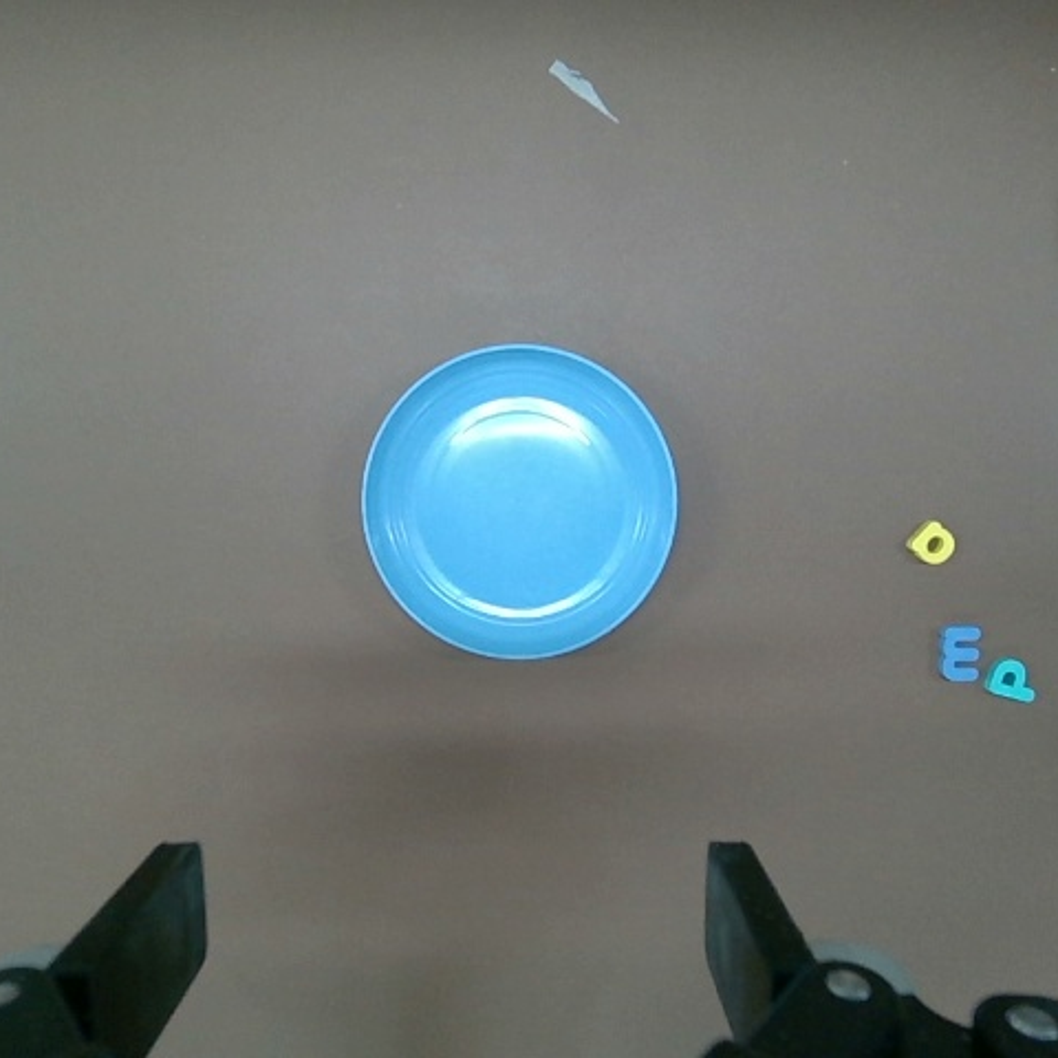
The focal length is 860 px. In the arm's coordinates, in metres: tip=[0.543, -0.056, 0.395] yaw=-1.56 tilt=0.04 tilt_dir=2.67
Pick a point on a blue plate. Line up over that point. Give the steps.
Blue plate: at (521, 474)
Where the gripper would land: (508, 557)
Error right in the picture ≈ 0.010 m
Error up in the picture ≈ 0.054 m
Picture right, in the arm's axes = (cos(yaw), sin(yaw)) = (cos(-1.56), sin(-1.56)) = (0.011, -1.000)
Picture up, in the arm's axes = (-sin(yaw), cos(yaw)) = (1.000, 0.011)
Move = error right × picture right + error up × picture up = 0.010 × (0.011, -1.000) + 0.054 × (1.000, 0.011) = (0.054, -0.009) m
Goal = tip + move = (0.543, -0.056) + (0.054, -0.009) = (0.597, -0.065) m
Distance to move = √(0.054² + (-0.009)²) = 0.055 m
Lined up before the move (within 0.02 m)? 0.055 ≥ 0.02, so no
